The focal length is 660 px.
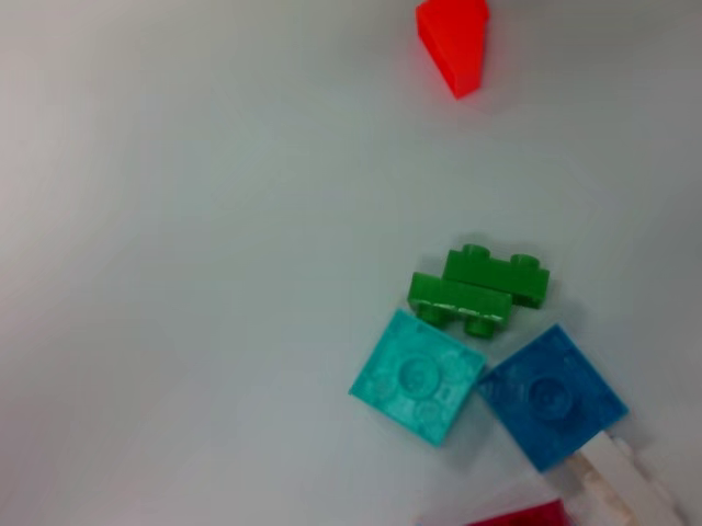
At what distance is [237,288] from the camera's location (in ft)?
0.755

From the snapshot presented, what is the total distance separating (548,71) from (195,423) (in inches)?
6.69

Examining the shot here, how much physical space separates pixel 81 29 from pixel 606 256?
0.722 feet

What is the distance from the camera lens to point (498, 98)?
0.766 feet

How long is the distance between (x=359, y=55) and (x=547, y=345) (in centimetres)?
12.6

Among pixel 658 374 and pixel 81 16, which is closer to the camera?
pixel 658 374

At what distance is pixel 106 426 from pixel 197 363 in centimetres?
3.7

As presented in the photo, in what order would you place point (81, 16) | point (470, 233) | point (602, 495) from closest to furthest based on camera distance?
point (602, 495) < point (470, 233) < point (81, 16)

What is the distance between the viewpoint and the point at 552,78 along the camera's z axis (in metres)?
0.232

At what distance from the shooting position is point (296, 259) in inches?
9.04

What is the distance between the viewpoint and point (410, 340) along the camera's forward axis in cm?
20.6

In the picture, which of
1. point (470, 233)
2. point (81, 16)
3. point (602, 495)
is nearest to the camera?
point (602, 495)

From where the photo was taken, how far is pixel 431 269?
0.221m

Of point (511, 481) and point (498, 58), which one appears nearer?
point (511, 481)

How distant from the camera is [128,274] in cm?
23.8

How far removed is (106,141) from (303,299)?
10.1 cm

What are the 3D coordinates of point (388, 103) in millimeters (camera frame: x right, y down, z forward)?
(11, -59, 240)

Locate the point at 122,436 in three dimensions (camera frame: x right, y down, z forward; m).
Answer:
(-0.078, 0.056, 0.223)

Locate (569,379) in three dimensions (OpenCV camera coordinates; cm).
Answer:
(6.2, 3.3, 19.5)

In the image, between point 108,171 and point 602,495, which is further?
point 108,171

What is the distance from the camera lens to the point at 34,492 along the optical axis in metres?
0.222

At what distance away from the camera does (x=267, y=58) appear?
25.3 cm

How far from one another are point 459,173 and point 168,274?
108 millimetres
